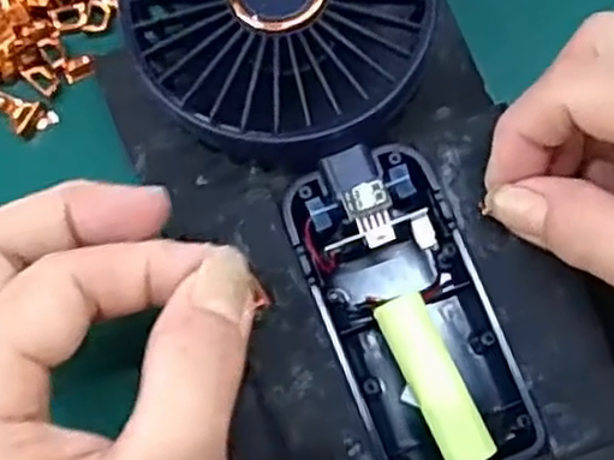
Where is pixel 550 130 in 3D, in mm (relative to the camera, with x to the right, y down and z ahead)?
(64, -26, 212)

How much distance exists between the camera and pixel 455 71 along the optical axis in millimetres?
273

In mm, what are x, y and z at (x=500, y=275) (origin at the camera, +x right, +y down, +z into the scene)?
(56, 13, 236)

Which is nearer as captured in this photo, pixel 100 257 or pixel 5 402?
pixel 5 402

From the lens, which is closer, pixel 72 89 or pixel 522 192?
pixel 522 192

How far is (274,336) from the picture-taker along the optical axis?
234mm

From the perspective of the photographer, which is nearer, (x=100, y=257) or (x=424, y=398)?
(x=100, y=257)

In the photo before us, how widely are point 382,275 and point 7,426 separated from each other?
0.361ft

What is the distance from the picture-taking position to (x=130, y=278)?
7.91 inches

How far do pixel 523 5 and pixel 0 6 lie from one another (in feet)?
0.584

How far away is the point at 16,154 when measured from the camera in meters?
0.289

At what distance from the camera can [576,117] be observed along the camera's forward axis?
0.205 meters

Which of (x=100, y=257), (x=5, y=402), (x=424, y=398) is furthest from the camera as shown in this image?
(x=424, y=398)

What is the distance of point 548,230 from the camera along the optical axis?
0.220 m

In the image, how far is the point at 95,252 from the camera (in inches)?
7.84

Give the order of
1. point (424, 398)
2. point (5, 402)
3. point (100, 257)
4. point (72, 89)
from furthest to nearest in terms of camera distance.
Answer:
1. point (72, 89)
2. point (424, 398)
3. point (100, 257)
4. point (5, 402)

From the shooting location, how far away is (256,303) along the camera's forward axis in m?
0.210

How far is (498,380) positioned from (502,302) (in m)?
0.022

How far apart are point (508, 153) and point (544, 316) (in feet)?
0.159

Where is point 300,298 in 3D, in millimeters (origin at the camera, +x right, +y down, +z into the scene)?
(-1, 19, 236)

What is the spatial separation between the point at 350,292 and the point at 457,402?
45 mm

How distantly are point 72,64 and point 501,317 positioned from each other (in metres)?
0.166

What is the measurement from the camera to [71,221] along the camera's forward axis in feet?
0.709
